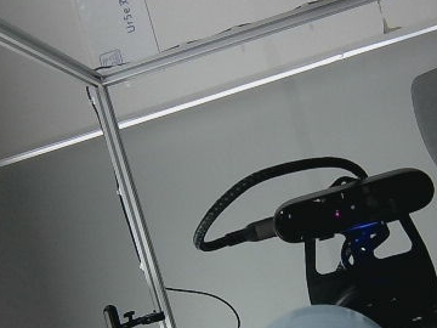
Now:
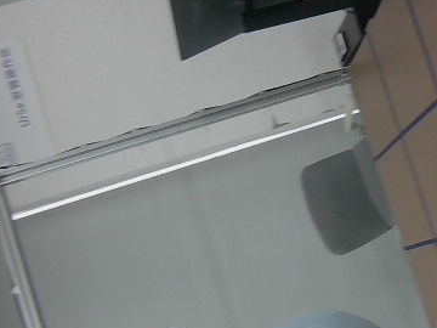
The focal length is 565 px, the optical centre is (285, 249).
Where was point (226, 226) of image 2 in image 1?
[328, 139]
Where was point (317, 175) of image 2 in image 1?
[429, 84]
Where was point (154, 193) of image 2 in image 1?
[256, 103]
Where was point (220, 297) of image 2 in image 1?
hidden
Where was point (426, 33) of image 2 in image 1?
out of view
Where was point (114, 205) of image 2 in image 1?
[216, 115]
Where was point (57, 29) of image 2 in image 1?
out of view
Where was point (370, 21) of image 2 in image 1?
out of view
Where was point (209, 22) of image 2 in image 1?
out of view
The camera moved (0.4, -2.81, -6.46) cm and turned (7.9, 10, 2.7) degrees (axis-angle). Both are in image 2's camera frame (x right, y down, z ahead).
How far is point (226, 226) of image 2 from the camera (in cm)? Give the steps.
Match in image 1: (328, 139)
Lens distortion: small
Corrected for the turn = (328, 139) rotated by (-7.9, -10, -2.7) degrees = (226, 219)
Disparity in y = 219 - 226 = -7 px, too small to triangulate
Depth ≈ 252.1 cm
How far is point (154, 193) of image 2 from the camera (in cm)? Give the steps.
Match in image 1: (256, 103)
Lens distortion: small
Corrected for the turn = (256, 103) rotated by (-7.9, -10, -2.7) degrees = (152, 185)
Disparity in y = 185 - 193 = -8 px, too small to triangulate
Depth ≈ 251.3 cm
